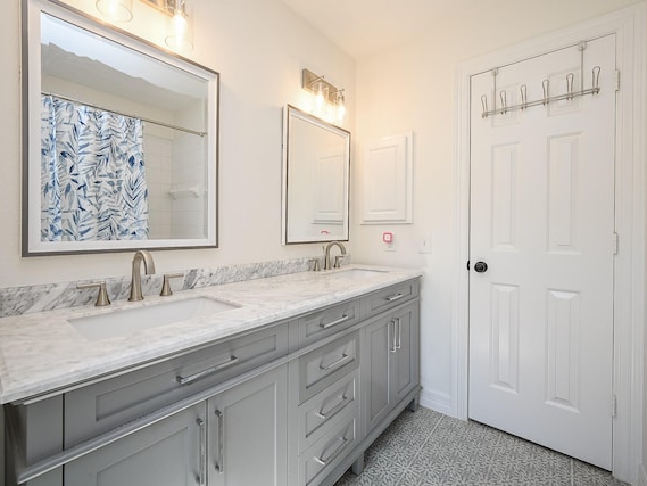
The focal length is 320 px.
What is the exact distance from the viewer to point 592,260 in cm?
161

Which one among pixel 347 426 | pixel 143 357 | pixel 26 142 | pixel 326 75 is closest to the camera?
pixel 143 357

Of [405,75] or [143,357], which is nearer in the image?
[143,357]

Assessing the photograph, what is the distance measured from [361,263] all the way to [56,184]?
1.93m

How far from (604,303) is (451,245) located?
0.83 m

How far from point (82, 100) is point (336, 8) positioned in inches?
62.1

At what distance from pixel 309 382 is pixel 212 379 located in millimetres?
473

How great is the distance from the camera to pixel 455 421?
2.03m

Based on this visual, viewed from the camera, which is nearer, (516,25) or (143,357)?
(143,357)

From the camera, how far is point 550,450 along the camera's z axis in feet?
5.68

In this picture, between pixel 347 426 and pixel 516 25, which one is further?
pixel 516 25

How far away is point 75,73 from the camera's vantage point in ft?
3.92

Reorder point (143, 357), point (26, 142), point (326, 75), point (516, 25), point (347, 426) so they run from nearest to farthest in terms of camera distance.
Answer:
1. point (143, 357)
2. point (26, 142)
3. point (347, 426)
4. point (516, 25)
5. point (326, 75)

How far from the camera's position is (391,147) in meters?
2.36

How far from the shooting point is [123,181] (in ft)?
4.36

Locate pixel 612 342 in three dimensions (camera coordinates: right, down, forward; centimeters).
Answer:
(148, 51, 156)

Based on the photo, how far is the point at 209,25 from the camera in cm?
159

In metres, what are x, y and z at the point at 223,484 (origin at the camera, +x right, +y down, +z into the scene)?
(-0.31, 0.74, 0.98)

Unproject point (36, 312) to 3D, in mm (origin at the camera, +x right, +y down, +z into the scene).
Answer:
(-978, 238, 1114)

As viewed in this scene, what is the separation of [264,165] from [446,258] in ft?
4.38

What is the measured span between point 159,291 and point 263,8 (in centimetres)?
167

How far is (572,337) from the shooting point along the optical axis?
1679mm

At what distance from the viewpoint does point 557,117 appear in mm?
1705
